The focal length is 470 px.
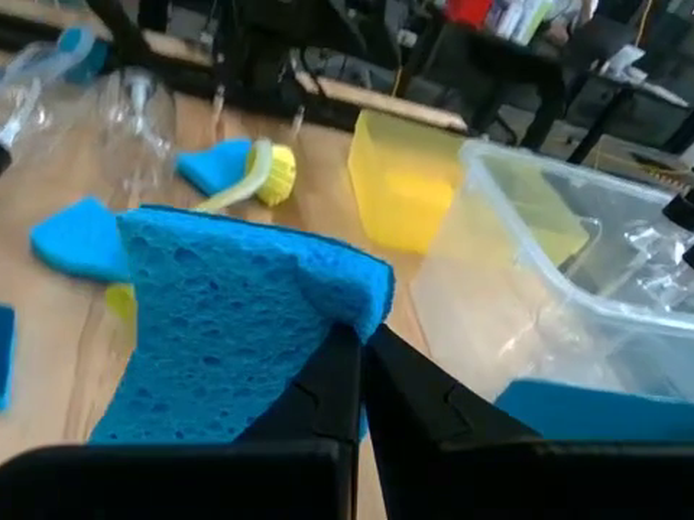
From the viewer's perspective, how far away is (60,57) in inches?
18.28

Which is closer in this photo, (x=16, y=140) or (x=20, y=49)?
(x=16, y=140)

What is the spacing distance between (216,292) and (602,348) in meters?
0.260

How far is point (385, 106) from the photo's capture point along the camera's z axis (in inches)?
31.72

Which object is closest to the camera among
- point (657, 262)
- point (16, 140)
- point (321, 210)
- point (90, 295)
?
point (90, 295)

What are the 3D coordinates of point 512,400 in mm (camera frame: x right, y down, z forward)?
(109, 94, 317)

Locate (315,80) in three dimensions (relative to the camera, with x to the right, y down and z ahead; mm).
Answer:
(-46, -263, 686)

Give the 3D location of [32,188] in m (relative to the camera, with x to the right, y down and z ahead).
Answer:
(-0.262, -0.060, 0.374)

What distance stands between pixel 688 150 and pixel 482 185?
197.60 inches

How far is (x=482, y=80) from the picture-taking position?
2.611m

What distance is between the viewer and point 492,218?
0.339 meters

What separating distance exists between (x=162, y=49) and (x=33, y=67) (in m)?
0.247

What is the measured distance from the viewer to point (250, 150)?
0.473 meters

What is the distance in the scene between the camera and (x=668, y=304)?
1.175 feet

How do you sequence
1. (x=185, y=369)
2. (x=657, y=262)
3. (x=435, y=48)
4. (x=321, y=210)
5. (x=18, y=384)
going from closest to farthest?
(x=185, y=369) → (x=18, y=384) → (x=657, y=262) → (x=321, y=210) → (x=435, y=48)

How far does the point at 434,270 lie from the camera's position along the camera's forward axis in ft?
1.401

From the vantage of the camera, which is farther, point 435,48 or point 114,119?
point 435,48

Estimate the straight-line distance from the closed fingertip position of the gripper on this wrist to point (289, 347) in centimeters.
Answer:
2.2

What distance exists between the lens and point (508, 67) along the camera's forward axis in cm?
259.8

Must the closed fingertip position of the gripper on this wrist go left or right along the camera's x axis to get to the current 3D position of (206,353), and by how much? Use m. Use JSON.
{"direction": "left", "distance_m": 0.043}

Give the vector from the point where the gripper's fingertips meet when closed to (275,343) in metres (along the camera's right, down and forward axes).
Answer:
(-0.023, 0.003, 0.011)

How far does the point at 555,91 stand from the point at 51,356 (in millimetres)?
3239

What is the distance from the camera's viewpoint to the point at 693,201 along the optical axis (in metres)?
0.390

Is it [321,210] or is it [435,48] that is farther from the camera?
[435,48]

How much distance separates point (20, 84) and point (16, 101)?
3.2 centimetres

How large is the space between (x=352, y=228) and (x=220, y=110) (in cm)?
24.5

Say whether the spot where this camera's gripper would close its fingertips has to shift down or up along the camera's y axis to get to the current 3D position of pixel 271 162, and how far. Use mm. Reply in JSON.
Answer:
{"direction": "up", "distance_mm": 116}
